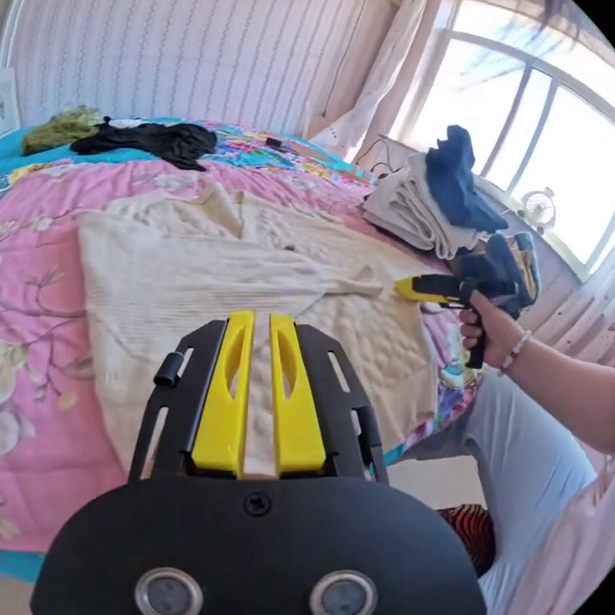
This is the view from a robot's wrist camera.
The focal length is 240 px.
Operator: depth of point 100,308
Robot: Its depth is about 21.8 cm.
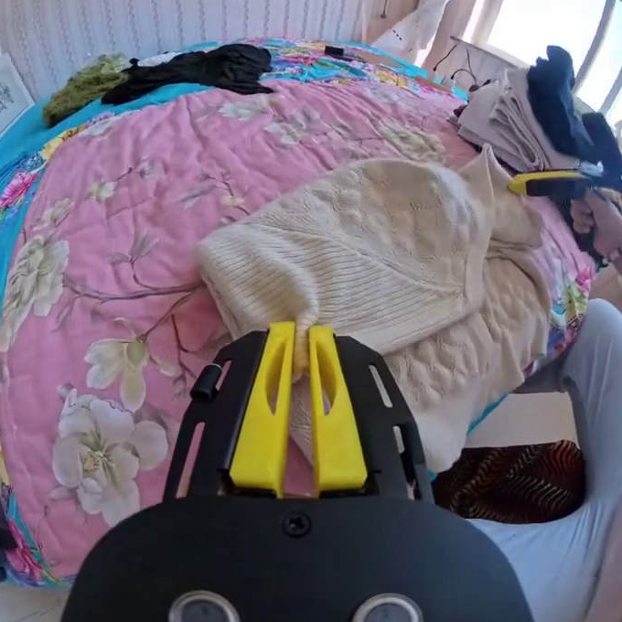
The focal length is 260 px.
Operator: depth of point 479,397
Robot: Its depth is about 28.0 cm.
